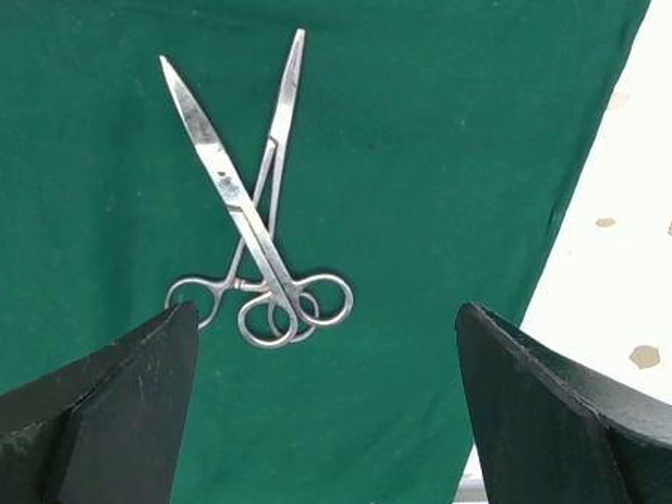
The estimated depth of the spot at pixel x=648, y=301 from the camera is 303 mm.
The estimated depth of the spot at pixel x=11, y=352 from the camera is 266 mm.
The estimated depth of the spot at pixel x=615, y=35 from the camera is 232 mm.
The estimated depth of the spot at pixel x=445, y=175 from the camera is 251 mm.
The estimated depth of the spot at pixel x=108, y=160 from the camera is 231 mm.
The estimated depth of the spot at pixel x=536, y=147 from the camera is 250 mm.
